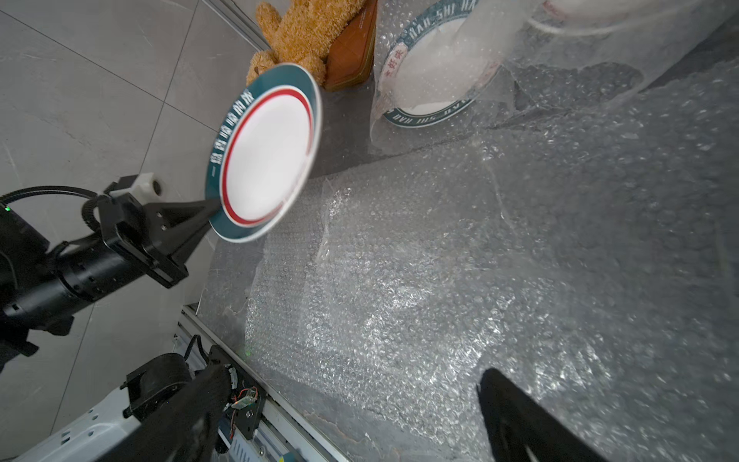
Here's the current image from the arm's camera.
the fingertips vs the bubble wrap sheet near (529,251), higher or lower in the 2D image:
lower
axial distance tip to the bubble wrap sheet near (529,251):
14.9 cm
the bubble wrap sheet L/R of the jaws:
right
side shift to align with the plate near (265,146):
11.5 cm left
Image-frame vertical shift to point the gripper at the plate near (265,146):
up
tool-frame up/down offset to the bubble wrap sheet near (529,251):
3.7 cm down
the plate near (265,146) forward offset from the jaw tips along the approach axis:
25.8 cm
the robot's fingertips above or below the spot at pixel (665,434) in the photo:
above
